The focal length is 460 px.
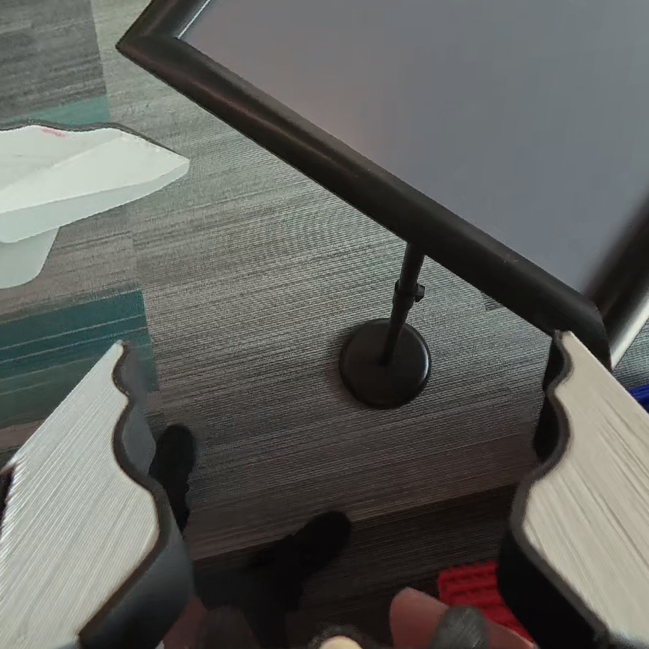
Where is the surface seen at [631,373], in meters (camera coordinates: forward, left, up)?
(1.166, -0.814, -0.141)

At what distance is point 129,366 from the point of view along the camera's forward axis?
116 mm

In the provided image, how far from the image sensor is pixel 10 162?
0.397 feet

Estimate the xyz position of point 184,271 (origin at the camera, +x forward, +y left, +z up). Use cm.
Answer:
(133.9, 39.5, 13.5)

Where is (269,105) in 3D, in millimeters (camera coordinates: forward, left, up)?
(259, 29, 113)

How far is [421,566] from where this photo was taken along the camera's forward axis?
3.571 feet

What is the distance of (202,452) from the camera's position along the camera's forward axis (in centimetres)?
120.7

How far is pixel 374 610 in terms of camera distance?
1.07 meters

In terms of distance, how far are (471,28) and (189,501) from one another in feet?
3.93

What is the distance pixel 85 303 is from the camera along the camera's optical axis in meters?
1.34

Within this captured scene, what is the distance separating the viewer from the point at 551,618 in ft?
0.20

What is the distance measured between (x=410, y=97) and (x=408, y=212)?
0.220ft

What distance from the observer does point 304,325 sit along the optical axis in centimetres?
127.3

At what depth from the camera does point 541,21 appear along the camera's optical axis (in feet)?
0.84

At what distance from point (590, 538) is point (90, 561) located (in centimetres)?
7.5
